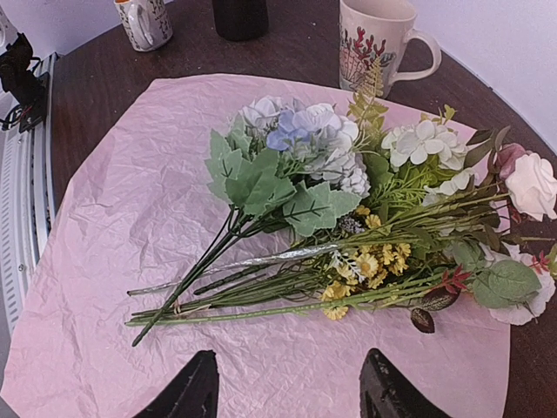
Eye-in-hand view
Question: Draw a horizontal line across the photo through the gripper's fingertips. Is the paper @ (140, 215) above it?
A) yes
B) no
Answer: A)

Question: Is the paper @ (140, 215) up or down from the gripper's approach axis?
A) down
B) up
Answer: A)

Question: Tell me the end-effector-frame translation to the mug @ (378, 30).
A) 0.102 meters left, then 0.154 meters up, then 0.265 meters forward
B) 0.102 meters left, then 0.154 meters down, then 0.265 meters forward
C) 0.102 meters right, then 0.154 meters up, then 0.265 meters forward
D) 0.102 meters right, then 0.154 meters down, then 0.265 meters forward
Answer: C)

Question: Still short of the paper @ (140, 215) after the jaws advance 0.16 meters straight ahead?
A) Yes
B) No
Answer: A)

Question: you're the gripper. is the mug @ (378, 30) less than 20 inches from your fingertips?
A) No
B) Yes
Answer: B)

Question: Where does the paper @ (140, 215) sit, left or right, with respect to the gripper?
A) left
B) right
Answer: A)

